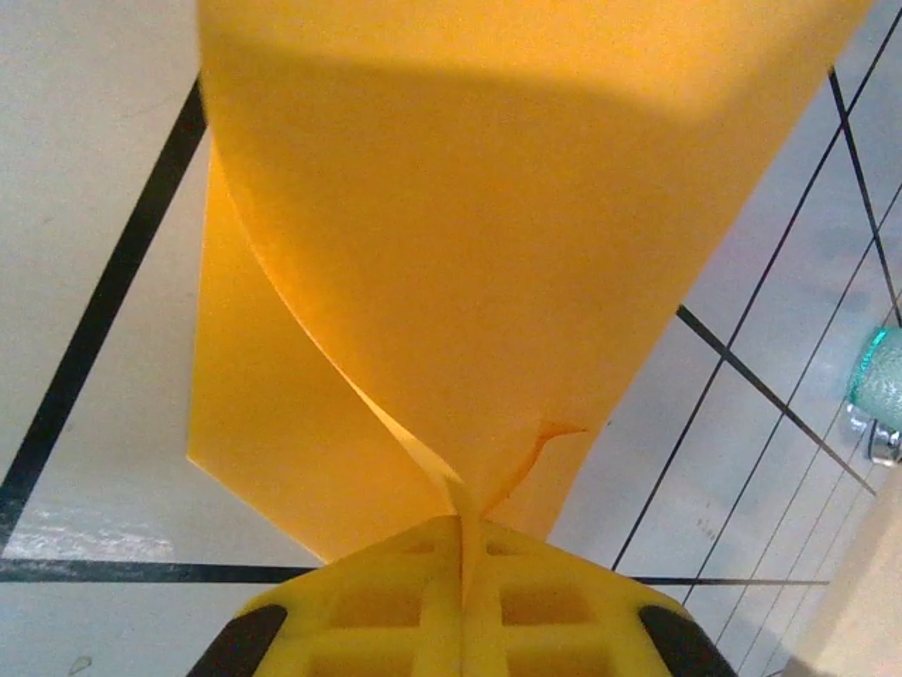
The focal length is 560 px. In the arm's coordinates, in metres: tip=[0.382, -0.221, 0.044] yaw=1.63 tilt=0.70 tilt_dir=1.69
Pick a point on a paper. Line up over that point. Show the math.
Paper: at (493, 212)
Where the gripper would land: (357, 457)
Offset right in the image: about 0.034 m
Offset up in the image: about 0.047 m
Image right, in the arm's axes = (cos(yaw), sin(yaw)) = (cos(1.63), sin(1.63)) = (-0.059, 0.998)
Image up, in the arm's axes = (-sin(yaw), cos(yaw)) = (-0.998, -0.059)
Move = offset right * image right + offset up * image up = 0.034 * (-0.059, 0.998) + 0.047 * (-0.998, -0.059) = (-0.049, 0.031) m
Target = tip + move = (0.382, -0.221) + (-0.049, 0.031) = (0.333, -0.190) m
Distance to move = sqrt((-0.049)^2 + 0.031^2) = 0.058 m
Lined up before the move (within 0.02 m)? 0.058 >= 0.02, so no
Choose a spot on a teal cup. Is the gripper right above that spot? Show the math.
Teal cup: at (881, 395)
Where the gripper would land: (357, 457)
Offset right in the image: about 0.334 m
Offset up in the image: about -0.095 m, after correcting for the viewing angle (in raw pixels, the point is above the landing spot)
Image right, in the arm's axes = (cos(yaw), sin(yaw)) = (cos(1.63), sin(1.63)) = (-0.059, 0.998)
Image up, in the arm's axes = (-sin(yaw), cos(yaw)) = (-0.998, -0.059)
Move = offset right * image right + offset up * image up = 0.334 * (-0.059, 0.998) + (-0.095) * (-0.998, -0.059) = (0.075, 0.339) m
Target = tip + move = (0.382, -0.221) + (0.075, 0.339) = (0.457, 0.118) m
Distance to move = sqrt(0.075^2 + 0.339^2) = 0.347 m
Lined up (within 0.02 m)? 0.347 >= 0.02, so no
